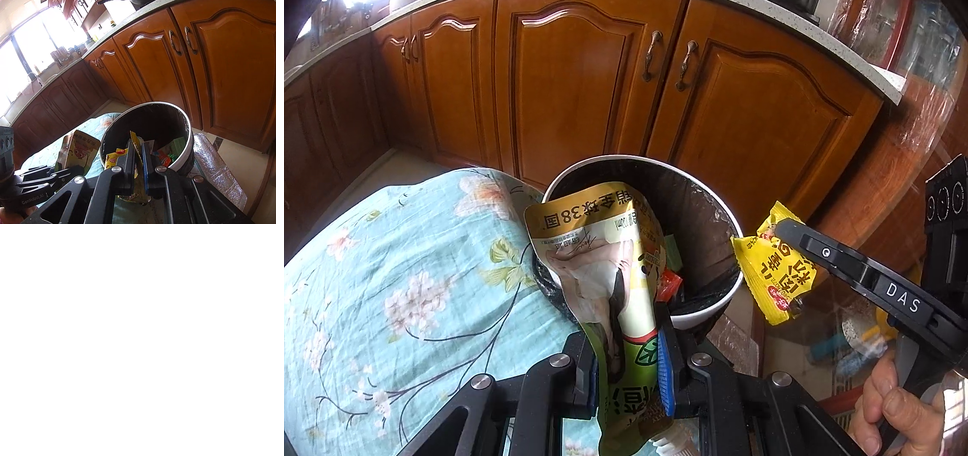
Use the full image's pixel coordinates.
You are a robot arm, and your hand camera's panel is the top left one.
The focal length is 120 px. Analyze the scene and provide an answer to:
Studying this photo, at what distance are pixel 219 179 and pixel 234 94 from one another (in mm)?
331

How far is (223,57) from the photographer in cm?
31.5

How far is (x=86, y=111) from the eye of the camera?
61.17 inches

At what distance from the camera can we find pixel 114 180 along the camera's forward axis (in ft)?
0.223

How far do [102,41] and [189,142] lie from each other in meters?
0.860

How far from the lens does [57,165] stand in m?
0.142

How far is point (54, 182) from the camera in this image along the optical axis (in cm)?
10.1

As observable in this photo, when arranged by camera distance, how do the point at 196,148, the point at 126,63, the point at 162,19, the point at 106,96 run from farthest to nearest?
the point at 106,96 > the point at 126,63 > the point at 196,148 > the point at 162,19

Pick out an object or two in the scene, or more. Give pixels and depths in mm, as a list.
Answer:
- bin (189,152): 188 mm

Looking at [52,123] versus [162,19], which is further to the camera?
[52,123]

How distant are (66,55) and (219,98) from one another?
192.3 cm

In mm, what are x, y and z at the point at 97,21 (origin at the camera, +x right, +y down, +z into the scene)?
(-627, -1416, 1429)

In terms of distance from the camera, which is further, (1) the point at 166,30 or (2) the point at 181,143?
(1) the point at 166,30

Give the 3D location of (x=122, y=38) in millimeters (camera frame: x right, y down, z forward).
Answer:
(-89, -425, 608)

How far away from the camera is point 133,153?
0.104 meters

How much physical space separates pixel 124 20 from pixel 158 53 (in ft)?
0.795

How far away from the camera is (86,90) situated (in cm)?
147.4

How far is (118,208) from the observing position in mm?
173
